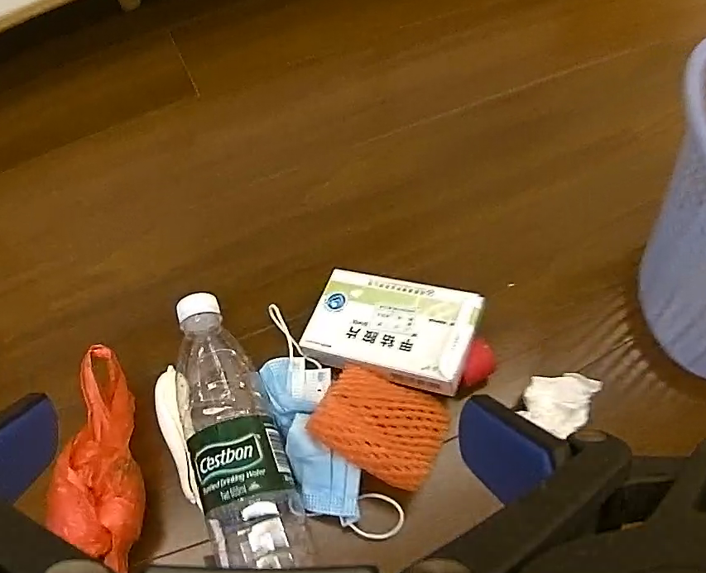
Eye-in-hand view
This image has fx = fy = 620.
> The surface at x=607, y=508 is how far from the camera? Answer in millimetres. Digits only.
90
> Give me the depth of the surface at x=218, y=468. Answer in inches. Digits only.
14.9
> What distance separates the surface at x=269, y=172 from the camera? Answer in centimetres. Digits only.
57.8
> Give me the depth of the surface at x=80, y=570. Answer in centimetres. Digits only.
6.0
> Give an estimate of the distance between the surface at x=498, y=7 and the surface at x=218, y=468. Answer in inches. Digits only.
24.4
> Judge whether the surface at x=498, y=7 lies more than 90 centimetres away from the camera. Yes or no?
no
